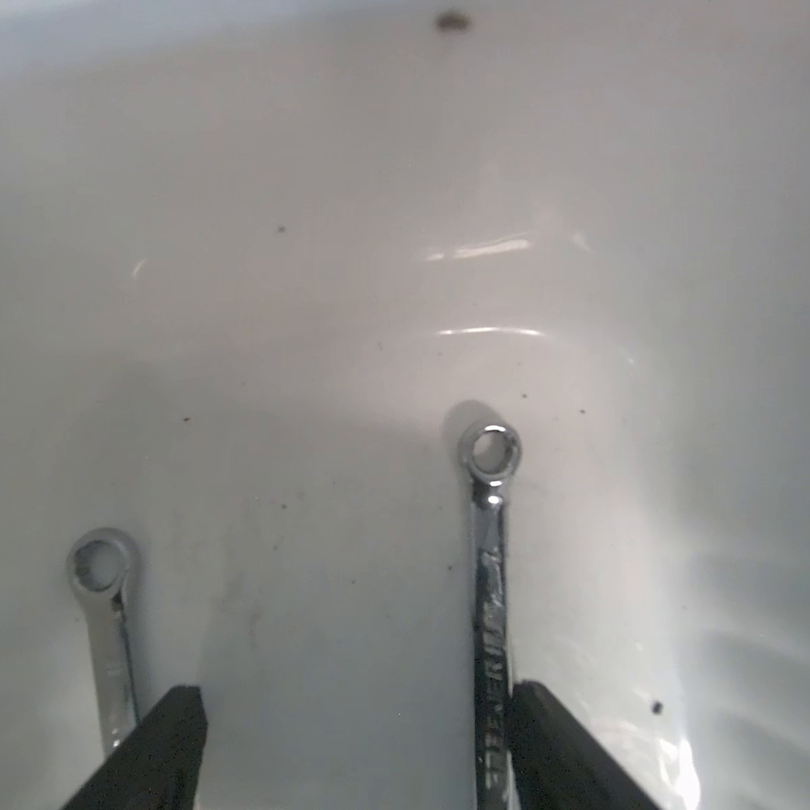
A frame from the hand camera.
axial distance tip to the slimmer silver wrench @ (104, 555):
1.5 cm
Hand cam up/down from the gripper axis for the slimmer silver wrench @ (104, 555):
Up
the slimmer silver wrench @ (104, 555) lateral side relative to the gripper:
Left
